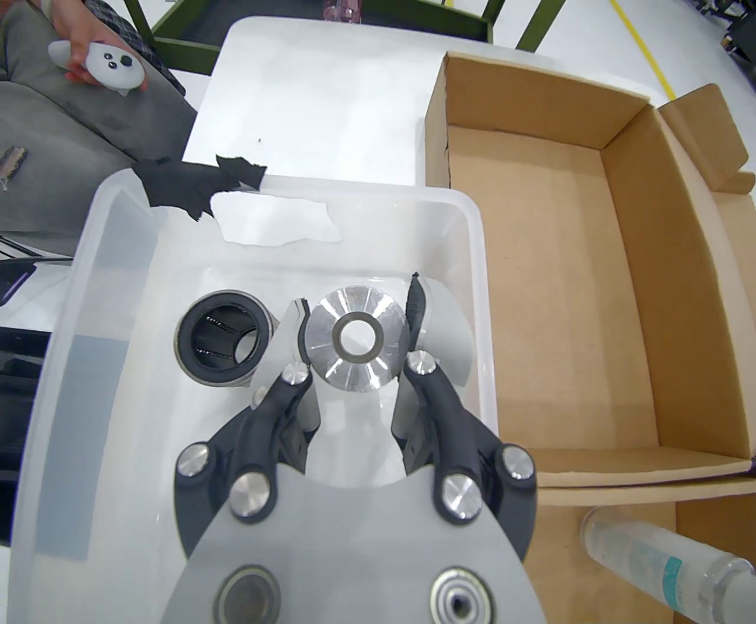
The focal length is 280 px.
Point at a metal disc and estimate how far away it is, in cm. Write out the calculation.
Pixel: (378, 361)
Edges: (342, 390), (370, 286)
Apparent span = sqrt((370 - 342)^2 + (390 - 286)^2) = 108 px
Physical span: about 4.2 cm
Distance from the camera = focal length * physical span / apparent span = 280 * 4.2 / 108 = 10.9 cm
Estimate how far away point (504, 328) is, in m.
0.234
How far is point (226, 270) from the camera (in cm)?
22.9
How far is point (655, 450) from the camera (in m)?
0.200
